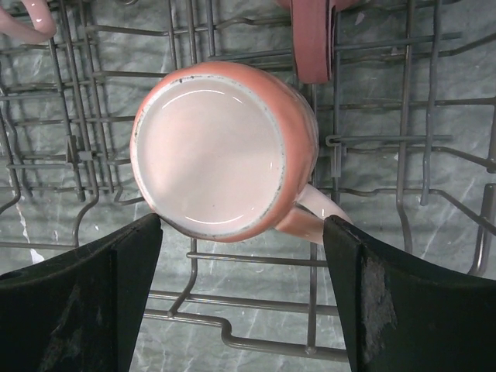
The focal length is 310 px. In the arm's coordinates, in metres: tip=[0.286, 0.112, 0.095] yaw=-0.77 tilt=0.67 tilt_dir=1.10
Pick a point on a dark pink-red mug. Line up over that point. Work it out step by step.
Dark pink-red mug: at (314, 39)
Spot straight below the gripper: (247, 218)
Error right in the image ≈ 0.028 m
Error up in the image ≈ 0.082 m
Image right, in the arm's axes = (cos(yaw), sin(yaw)) = (cos(-0.77), sin(-0.77)) = (0.718, -0.696)
Image up, in the arm's axes = (-sin(yaw), cos(yaw)) = (0.696, 0.718)
Move = error right × image right + error up × image up = 0.028 × (0.718, -0.696) + 0.082 × (0.696, 0.718) = (0.077, 0.039) m
Goal = tip + move = (0.286, 0.112) + (0.077, 0.039) = (0.363, 0.151) m
Length of the move = √(0.077² + 0.039²) = 0.086 m
Lined up before the move (within 0.02 m)? 0.086 ≥ 0.02, so no
